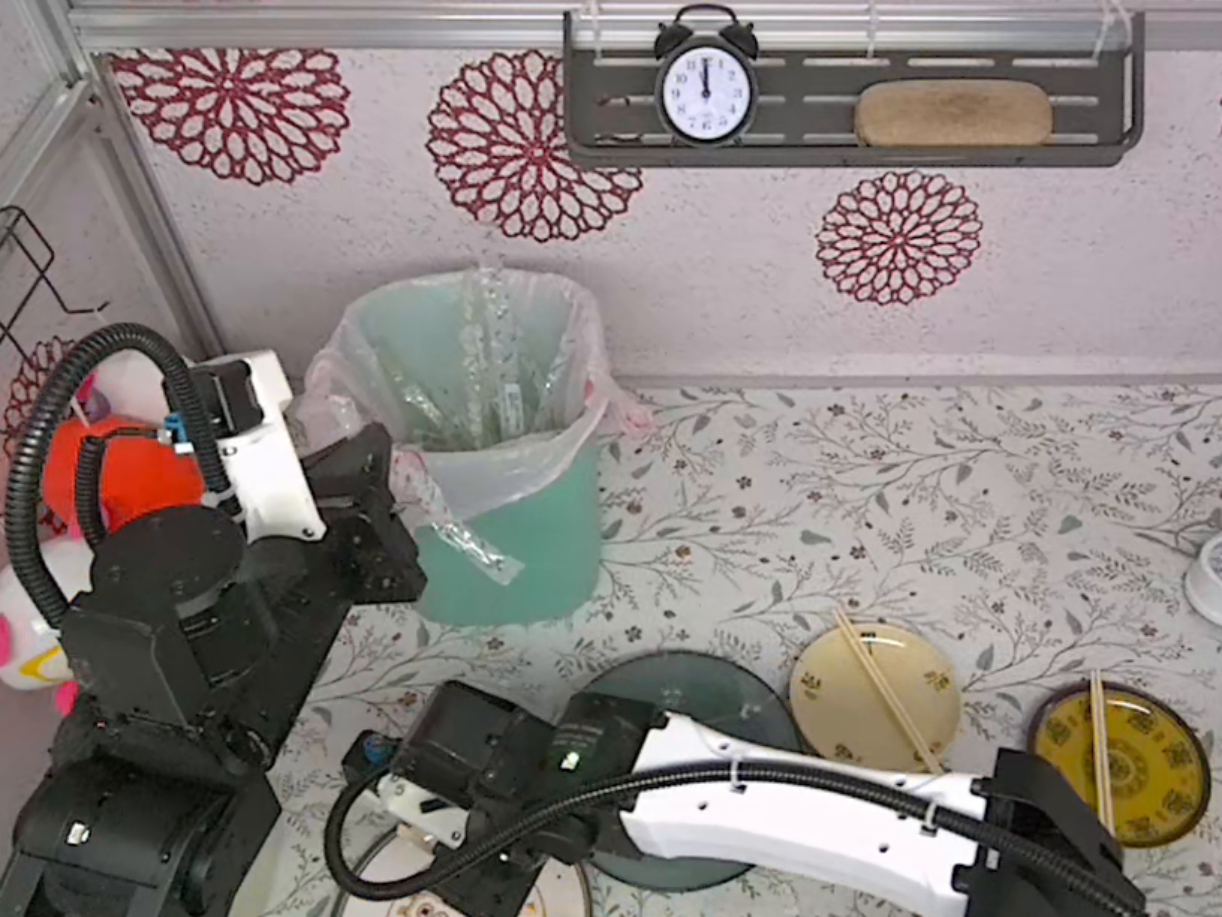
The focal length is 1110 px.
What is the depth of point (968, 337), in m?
1.25
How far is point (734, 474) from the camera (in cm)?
116.1
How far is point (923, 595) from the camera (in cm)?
106.6
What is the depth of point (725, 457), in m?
1.18
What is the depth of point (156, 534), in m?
0.44
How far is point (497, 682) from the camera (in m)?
1.00
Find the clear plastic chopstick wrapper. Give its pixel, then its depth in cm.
(497, 564), 66.7 cm
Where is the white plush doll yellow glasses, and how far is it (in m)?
(29, 651), 0.809 m
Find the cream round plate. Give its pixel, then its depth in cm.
(839, 710), 97.1 cm
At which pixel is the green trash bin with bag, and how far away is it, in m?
(494, 400), 0.931 m
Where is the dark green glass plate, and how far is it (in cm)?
(710, 691), 98.7 cm
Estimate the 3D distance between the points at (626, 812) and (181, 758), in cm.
21.3
